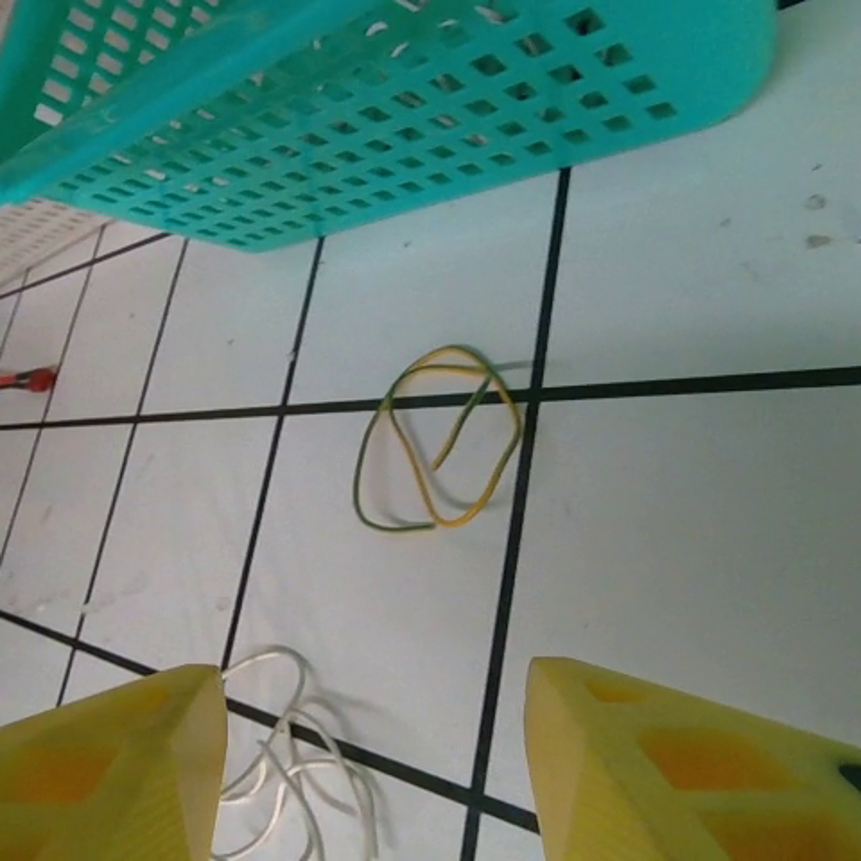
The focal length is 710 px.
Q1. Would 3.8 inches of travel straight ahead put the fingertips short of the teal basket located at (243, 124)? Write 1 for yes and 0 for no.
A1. 1

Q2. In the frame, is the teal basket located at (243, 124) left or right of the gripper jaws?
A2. Left

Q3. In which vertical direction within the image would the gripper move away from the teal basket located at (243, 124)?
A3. Down

